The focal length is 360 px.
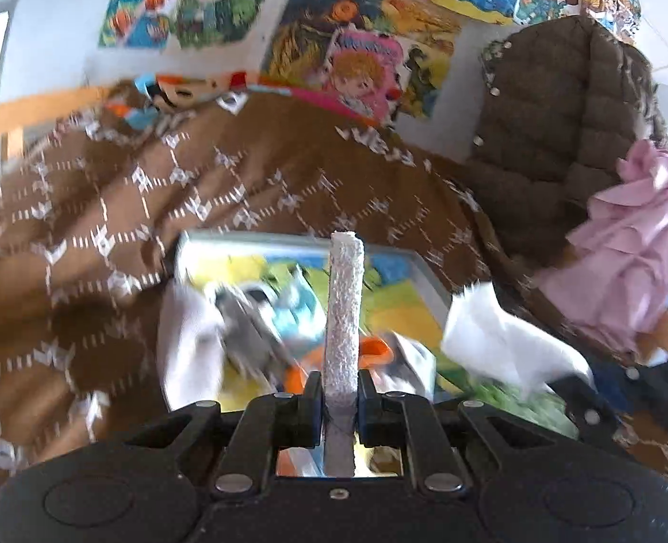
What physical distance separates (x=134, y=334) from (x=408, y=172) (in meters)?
0.534

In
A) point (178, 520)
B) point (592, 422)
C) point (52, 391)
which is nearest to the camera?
point (178, 520)

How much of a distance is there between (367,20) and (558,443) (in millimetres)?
1111

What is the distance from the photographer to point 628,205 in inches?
18.88

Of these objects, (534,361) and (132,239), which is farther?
(132,239)

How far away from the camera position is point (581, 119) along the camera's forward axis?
59.6 centimetres

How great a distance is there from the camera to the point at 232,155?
52.4 centimetres

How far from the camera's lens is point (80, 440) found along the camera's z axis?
19.1cm

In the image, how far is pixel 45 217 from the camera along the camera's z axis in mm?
319

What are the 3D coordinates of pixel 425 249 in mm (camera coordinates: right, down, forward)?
(154, -38, 597)

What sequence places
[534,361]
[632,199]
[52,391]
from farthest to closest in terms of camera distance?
[632,199] > [52,391] > [534,361]

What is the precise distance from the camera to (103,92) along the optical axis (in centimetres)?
68.6

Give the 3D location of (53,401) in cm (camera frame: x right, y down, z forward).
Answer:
(-21.2, 9.3, 19.4)

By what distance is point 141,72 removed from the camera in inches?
33.58

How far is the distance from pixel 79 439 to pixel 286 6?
3.571 ft

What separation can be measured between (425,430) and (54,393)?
10.68 inches

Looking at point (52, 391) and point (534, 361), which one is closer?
point (534, 361)

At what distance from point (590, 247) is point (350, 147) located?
45.5 cm

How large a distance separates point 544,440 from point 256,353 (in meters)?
0.278

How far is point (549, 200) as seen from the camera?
0.647 meters

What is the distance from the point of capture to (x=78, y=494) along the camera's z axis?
0.044 metres

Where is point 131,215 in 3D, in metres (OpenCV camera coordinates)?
(-0.241, -0.070, 0.377)
